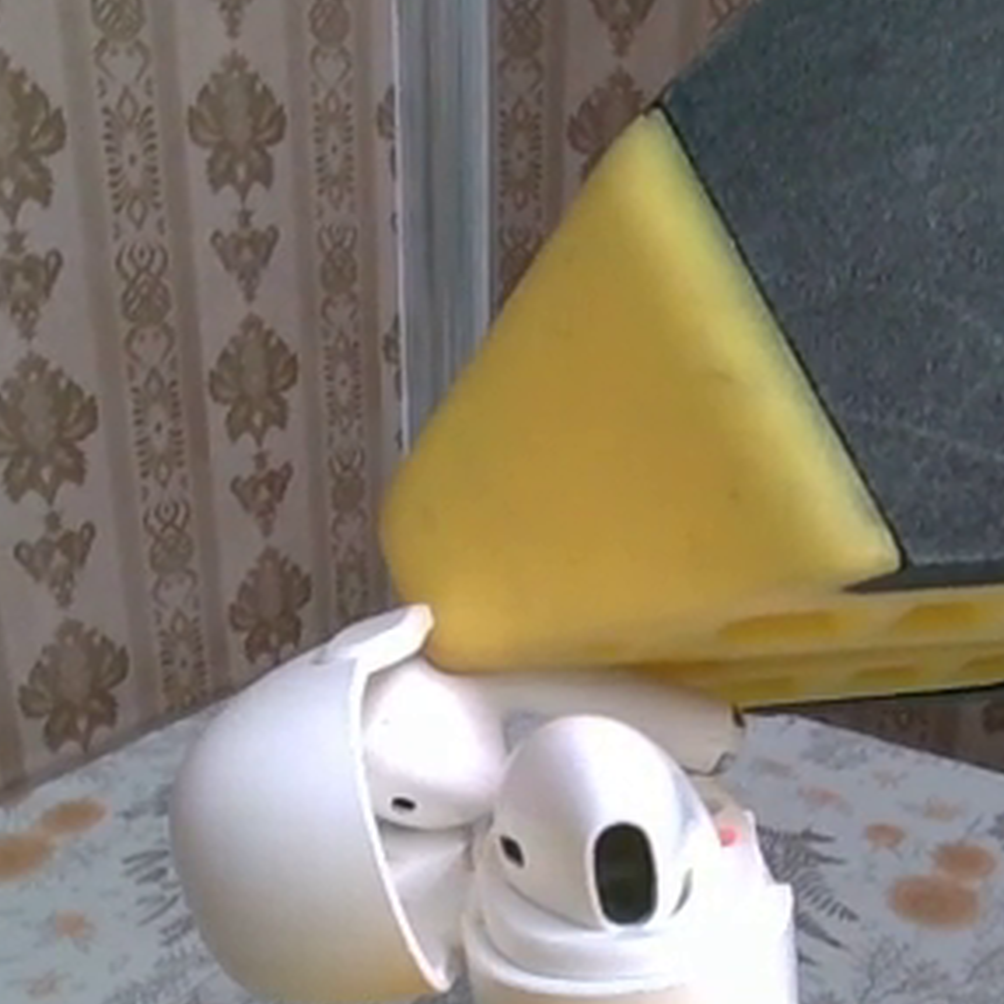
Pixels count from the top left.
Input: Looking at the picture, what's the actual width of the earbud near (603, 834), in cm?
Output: I'd put it at 1.2 centimetres.
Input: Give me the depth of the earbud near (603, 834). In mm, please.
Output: Somewhere near 77 millimetres.
